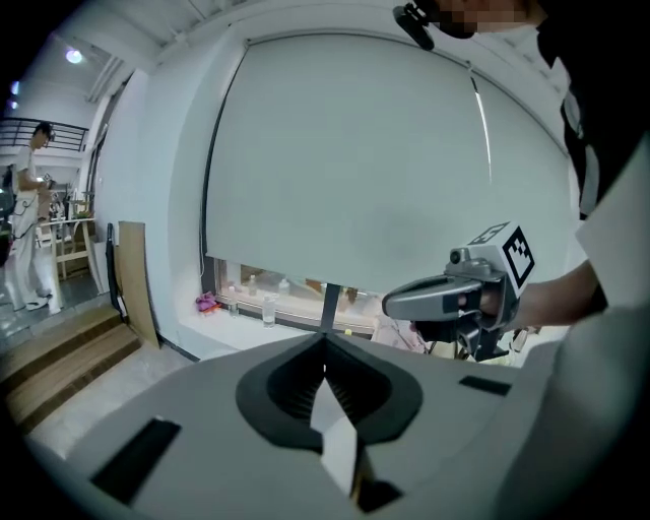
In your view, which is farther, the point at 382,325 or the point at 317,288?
the point at 317,288

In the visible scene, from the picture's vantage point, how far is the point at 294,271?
857 millimetres

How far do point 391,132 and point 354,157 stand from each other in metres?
0.26

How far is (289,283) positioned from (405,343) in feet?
2.90

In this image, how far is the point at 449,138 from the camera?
1.932 ft

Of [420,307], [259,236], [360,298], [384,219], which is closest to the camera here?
[420,307]

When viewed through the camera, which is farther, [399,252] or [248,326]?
[248,326]

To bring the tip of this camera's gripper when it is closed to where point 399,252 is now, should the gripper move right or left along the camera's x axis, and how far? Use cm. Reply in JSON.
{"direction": "right", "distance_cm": 37.0}

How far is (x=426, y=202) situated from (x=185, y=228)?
1431 millimetres

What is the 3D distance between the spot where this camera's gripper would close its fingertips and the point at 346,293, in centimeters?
101.9

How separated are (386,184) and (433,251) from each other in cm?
42.7

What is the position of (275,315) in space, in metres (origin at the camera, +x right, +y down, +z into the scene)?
(-0.360, 0.406, 1.028)

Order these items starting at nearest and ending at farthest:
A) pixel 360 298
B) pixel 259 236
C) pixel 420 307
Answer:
pixel 420 307 < pixel 259 236 < pixel 360 298

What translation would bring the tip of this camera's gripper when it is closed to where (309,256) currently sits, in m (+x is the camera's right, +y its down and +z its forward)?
(-0.100, -0.065, 0.715)

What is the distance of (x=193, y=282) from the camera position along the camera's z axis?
2.953ft

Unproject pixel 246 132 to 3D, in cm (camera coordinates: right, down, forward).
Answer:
(-50.8, -80.4, 74.6)

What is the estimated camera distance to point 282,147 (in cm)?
73.6

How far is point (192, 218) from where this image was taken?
32.34 inches

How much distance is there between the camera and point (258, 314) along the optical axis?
103.0 centimetres

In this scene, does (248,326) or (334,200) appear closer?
(334,200)

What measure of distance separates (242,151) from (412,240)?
3.706 ft

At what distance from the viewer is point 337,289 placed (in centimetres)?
88.6

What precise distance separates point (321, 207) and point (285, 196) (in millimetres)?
210

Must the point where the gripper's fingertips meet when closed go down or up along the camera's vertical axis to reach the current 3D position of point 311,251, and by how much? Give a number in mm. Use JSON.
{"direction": "up", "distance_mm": 92}

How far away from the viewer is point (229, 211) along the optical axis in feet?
2.85

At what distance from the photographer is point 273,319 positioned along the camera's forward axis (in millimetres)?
963

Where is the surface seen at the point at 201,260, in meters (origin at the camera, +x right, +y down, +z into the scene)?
(-0.918, 0.014, 0.949)
